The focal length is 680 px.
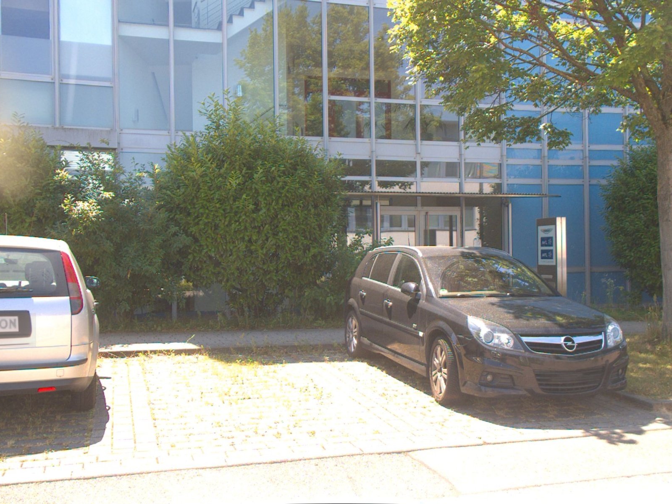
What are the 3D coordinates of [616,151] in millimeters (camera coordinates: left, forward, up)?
(-7615, 18369, 2590)

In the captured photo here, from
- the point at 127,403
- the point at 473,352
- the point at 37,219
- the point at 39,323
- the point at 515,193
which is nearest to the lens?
the point at 39,323

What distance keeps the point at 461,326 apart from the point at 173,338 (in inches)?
217

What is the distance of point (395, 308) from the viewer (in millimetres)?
7717

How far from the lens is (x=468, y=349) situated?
6130mm

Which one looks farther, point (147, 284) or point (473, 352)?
point (147, 284)

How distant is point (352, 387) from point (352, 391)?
35 cm

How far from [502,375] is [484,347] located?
0.32 m

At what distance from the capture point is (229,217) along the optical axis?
11.4 meters

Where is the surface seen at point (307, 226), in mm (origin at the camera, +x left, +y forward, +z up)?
(500, 11946, 432)

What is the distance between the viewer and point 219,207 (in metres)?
11.3

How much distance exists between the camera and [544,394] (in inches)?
228

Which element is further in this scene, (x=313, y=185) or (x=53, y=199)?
(x=313, y=185)

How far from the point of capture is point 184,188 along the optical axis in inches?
458

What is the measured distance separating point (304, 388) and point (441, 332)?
5.18 ft

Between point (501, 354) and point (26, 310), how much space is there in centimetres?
390

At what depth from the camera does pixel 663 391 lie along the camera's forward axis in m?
6.72

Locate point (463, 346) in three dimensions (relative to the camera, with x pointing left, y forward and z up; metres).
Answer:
(-1.15, 6.12, -0.81)

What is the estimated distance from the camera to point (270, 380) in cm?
759

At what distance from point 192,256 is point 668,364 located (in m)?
7.34

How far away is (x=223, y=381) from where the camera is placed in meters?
7.55

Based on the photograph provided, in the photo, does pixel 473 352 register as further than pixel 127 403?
No

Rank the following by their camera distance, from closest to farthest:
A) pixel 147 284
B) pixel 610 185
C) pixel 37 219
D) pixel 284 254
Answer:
pixel 37 219, pixel 147 284, pixel 284 254, pixel 610 185
